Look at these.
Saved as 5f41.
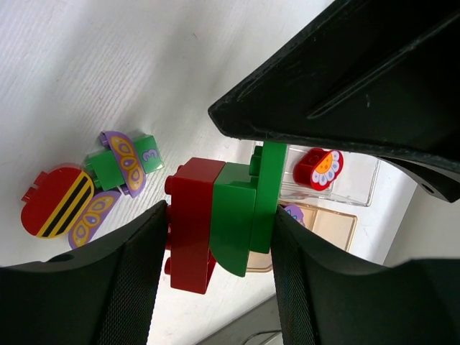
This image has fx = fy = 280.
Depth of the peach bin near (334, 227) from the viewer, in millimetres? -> 390
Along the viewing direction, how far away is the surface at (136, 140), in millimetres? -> 253
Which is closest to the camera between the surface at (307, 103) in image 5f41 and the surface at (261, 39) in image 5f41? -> surface at (307, 103) in image 5f41
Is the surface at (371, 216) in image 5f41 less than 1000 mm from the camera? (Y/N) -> Y
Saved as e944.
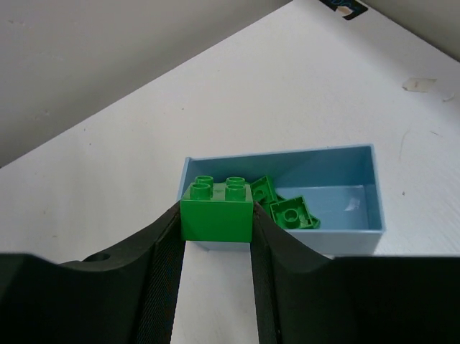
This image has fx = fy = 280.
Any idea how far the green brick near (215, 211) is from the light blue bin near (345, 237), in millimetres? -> 126
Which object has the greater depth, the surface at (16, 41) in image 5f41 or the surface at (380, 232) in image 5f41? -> surface at (380, 232) in image 5f41
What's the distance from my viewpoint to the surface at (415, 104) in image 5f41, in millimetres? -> 90
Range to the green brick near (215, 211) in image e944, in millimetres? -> 124
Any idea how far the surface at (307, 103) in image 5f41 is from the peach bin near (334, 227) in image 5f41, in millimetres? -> 330
